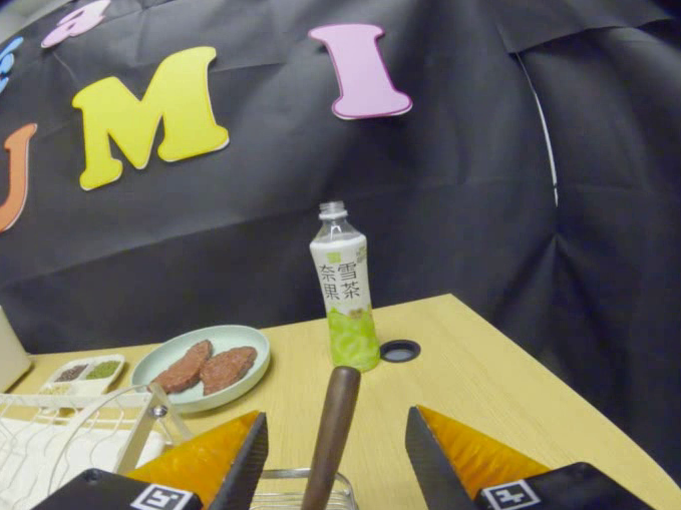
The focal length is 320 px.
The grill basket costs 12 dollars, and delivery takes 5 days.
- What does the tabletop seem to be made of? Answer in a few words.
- Light-coloured wood
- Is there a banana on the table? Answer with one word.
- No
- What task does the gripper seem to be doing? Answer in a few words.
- Reaching for a dark handle
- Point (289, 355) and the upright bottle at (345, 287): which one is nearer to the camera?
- the upright bottle at (345, 287)
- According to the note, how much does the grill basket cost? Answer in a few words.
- 12 dollars
